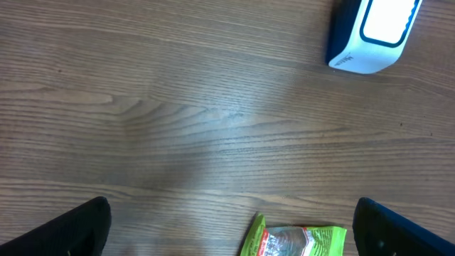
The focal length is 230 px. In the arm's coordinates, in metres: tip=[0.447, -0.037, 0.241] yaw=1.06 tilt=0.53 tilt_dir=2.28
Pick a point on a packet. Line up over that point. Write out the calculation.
Packet: pixel (285, 241)
Spot straight below the gripper: (194, 157)
Offset right in the image ~ 0.145 m
Offset up in the image ~ -0.134 m
Image right, in the arm's axes = (cos(yaw), sin(yaw)) = (cos(1.06), sin(1.06)) = (0.489, 0.872)
Image up, in the arm's axes = (-sin(yaw), cos(yaw)) = (-0.872, 0.489)
Move = offset right * image right + offset up * image up = 0.145 * (0.489, 0.872) + (-0.134) * (-0.872, 0.489) = (0.188, 0.061) m
Goal = tip + move = (0.447, -0.037) + (0.188, 0.061) = (0.635, 0.024) m
Length of the move = sqrt(0.188**2 + 0.061**2) = 0.198 m
Lined up already (within 0.02 m)? 0.198 >= 0.02, so no
